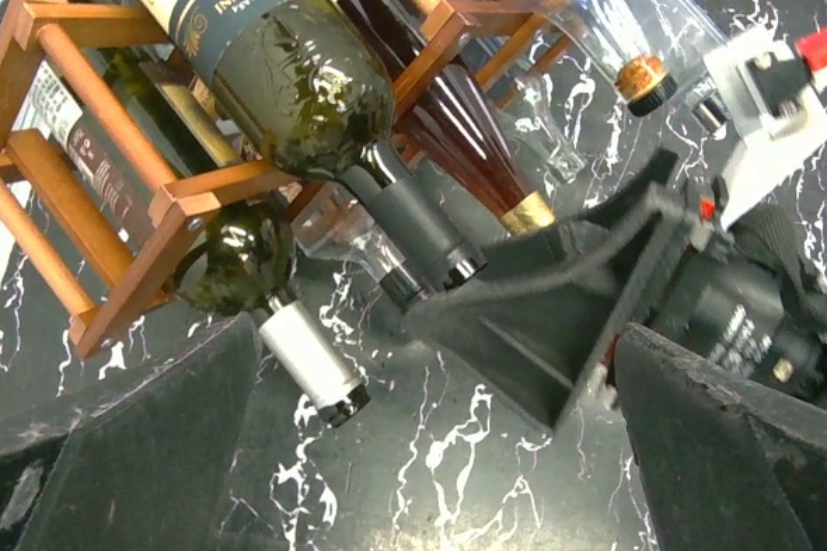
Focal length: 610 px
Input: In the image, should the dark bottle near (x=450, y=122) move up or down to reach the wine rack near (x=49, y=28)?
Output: up
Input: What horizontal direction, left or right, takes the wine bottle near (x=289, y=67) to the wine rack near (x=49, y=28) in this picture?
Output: left
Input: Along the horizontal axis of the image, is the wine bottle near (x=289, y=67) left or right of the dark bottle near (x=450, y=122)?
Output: left
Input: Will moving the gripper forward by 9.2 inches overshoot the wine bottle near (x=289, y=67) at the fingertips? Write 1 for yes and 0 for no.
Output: 1
